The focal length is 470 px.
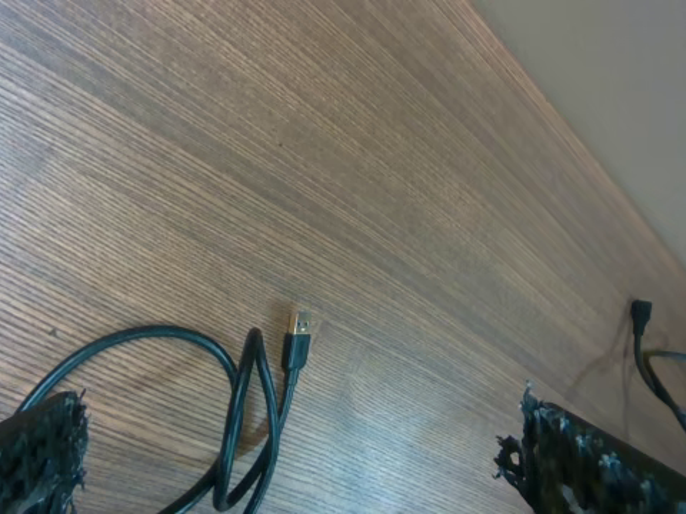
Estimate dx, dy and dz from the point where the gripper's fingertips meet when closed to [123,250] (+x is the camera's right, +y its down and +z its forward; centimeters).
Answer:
(-9.6, -3.7, 11.6)

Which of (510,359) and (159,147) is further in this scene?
(510,359)

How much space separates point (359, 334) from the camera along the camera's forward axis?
288mm

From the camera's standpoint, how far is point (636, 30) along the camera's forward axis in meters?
0.353

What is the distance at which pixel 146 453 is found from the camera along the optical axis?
0.211m

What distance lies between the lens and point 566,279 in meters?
0.424

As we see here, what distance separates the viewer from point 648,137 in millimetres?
435

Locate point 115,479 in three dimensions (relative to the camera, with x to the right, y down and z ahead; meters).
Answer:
(-0.103, 0.101, 0.202)

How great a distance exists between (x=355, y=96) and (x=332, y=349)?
160 mm

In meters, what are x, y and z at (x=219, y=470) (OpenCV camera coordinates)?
(-0.063, 0.108, 0.230)

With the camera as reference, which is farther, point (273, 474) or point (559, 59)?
point (559, 59)

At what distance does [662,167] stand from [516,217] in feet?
0.612

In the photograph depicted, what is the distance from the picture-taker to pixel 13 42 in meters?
0.191

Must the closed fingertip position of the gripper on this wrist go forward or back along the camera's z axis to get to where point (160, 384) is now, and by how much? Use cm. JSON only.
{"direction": "forward", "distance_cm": 12.2}

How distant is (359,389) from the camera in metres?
0.285

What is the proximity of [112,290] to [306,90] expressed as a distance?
16.0 cm

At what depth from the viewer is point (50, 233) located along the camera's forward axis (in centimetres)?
19.4

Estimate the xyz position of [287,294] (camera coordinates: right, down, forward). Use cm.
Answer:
(-3.1, 2.1, 26.1)

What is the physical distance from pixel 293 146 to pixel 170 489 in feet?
0.629

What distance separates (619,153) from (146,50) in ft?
1.422

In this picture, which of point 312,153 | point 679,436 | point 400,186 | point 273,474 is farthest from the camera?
point 679,436

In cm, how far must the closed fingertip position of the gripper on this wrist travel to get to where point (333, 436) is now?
19.0

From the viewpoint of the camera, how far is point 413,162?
32.5 cm

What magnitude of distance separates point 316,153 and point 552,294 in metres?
0.253

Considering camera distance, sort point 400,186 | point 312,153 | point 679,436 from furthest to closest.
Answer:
point 679,436
point 400,186
point 312,153

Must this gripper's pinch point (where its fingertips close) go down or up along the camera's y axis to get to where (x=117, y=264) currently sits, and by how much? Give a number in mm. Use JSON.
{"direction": "up", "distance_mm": 30}

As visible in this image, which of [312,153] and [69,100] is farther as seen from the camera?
[312,153]
